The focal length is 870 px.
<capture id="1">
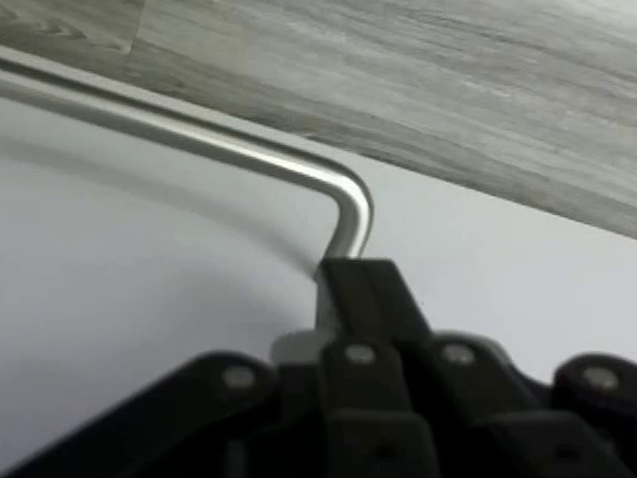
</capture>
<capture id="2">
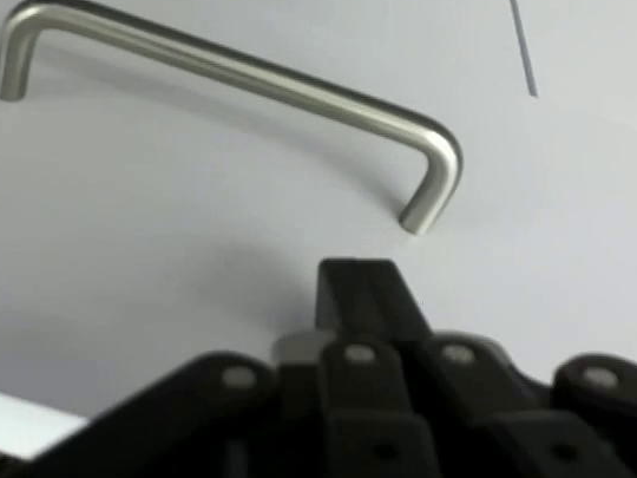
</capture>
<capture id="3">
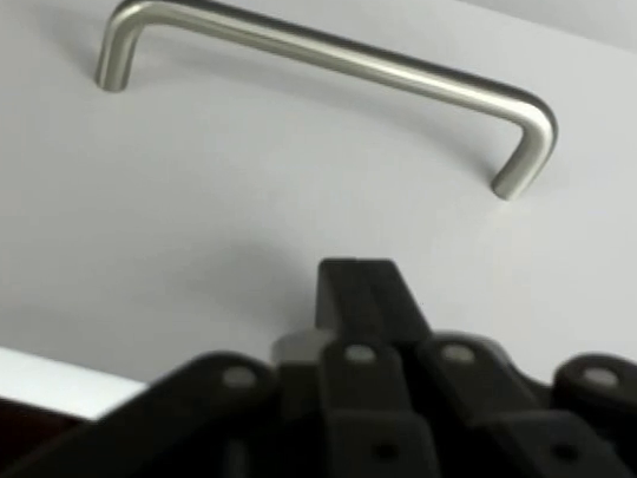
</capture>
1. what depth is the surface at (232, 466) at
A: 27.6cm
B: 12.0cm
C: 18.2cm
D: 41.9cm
B
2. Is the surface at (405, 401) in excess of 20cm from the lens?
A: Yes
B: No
B
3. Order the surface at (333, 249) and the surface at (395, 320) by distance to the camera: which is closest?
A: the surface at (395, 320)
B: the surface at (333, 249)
A
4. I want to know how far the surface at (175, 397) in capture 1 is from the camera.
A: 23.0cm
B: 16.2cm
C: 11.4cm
C
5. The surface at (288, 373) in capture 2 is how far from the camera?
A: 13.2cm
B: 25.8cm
A
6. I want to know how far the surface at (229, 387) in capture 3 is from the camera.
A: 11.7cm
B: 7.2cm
A
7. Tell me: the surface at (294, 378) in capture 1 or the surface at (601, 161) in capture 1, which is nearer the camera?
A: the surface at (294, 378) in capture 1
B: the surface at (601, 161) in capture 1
A
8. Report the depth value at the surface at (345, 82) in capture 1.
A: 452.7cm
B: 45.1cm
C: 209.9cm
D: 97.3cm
D
